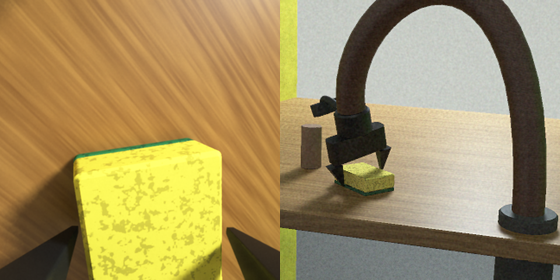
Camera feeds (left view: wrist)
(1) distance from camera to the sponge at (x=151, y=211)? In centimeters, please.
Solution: Approx. 10.2 cm
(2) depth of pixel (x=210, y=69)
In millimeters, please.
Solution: Approx. 129 mm
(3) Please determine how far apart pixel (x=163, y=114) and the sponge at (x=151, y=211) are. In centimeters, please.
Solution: Approx. 5.1 cm
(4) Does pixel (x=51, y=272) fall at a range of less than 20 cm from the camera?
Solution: Yes
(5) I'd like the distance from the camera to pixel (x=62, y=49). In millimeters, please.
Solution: Approx. 108 mm
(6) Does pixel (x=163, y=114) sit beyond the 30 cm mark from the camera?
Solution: No
